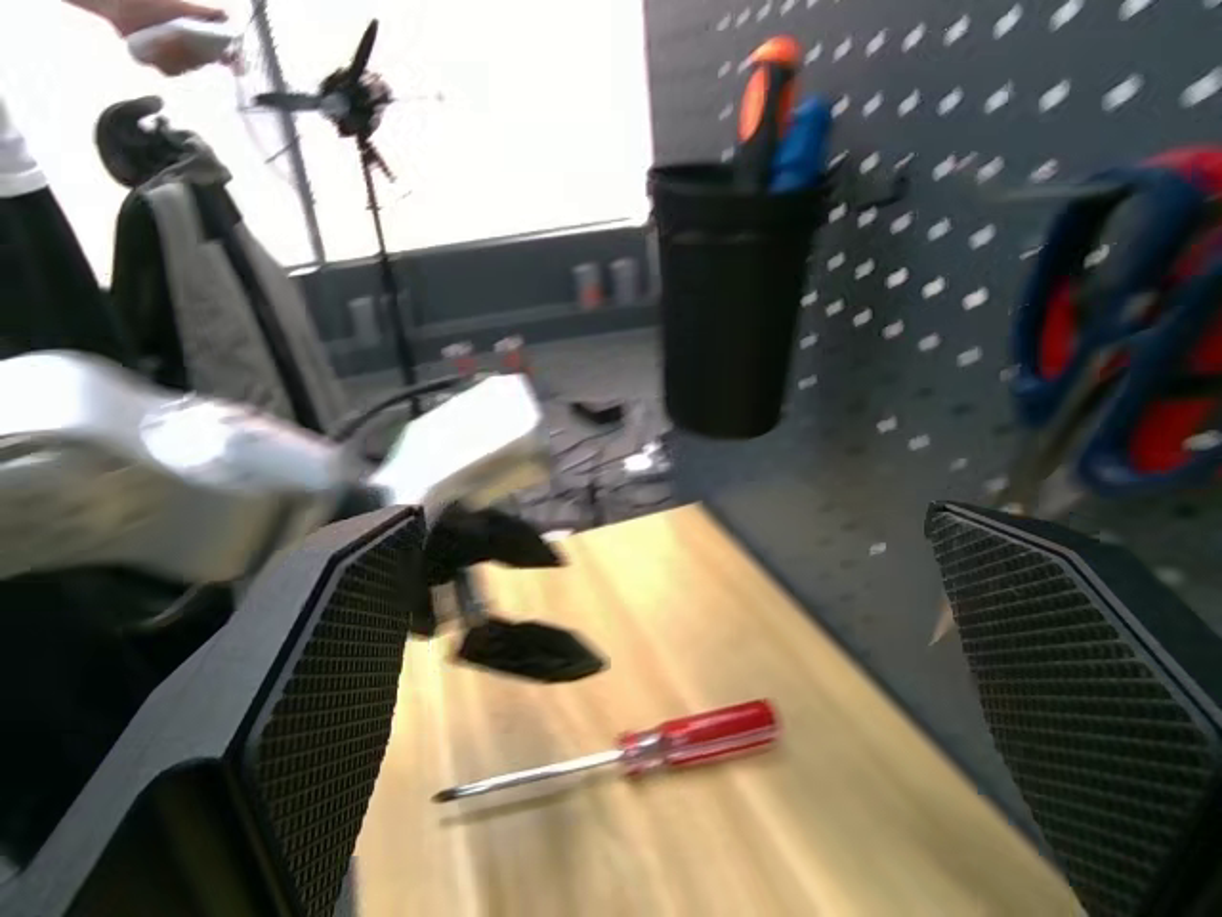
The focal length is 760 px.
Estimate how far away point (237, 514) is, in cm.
25.3
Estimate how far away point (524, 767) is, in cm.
39.8
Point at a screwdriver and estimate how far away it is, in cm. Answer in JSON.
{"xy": [694, 740], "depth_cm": 38.2}
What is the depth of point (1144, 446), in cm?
21.1
